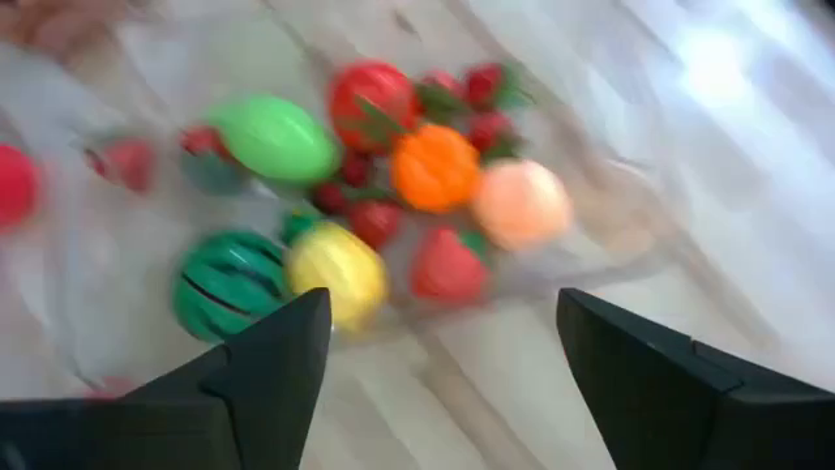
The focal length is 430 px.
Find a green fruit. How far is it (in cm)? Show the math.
Pixel: (277, 139)
Opposite edges: (240, 102), (318, 181)
Apparent size = √((318 − 240)² + (181 − 102)²) = 111 px
Real size ≈ 6.4 cm
Distance from the camera = focal length × real size / apparent size = 430 × 6.4 / 111 = 24.8 cm
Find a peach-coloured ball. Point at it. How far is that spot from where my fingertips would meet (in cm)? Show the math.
Where the fingertips would meet: at (458, 307), depth ≈ 10.9 cm
Peach-coloured ball: at (523, 210), depth ≈ 23.6 cm
Forward = object depth − fingertip depth = 23.6 − 10.9 = 12.7 cm
Right of the fingertips ≈ 4.9 cm
Down from the fingertips ≈ -3.2 cm
Distance = √(forward² + right² + down²) = √(12.7² + 4.9² + (-3.2)²) = 14.0 cm
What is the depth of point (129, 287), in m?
0.264
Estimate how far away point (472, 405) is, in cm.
25.9
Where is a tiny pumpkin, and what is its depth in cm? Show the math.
Pixel: (436, 174)
Opposite edges: (435, 125), (435, 213)
Apparent size = 213 − 125 = 88 px
Real size ≈ 5.1 cm
Distance from the camera = focal length × real size / apparent size = 430 × 5.1 / 88 = 24.9 cm
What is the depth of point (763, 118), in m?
0.307
